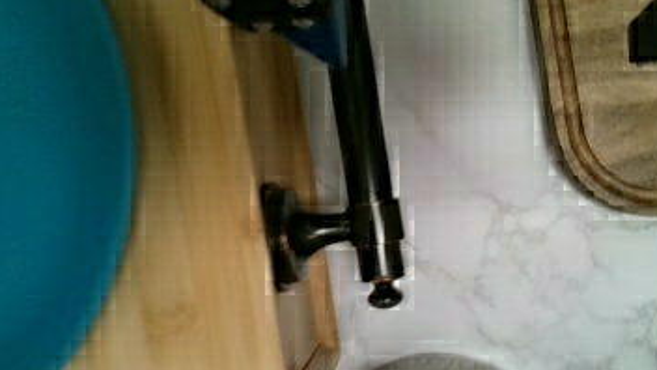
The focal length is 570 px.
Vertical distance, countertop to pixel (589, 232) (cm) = 0
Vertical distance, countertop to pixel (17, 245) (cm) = 13
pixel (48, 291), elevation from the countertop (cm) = 14
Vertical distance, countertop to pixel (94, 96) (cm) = 15
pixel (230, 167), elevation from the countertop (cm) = 13
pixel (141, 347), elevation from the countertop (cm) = 13
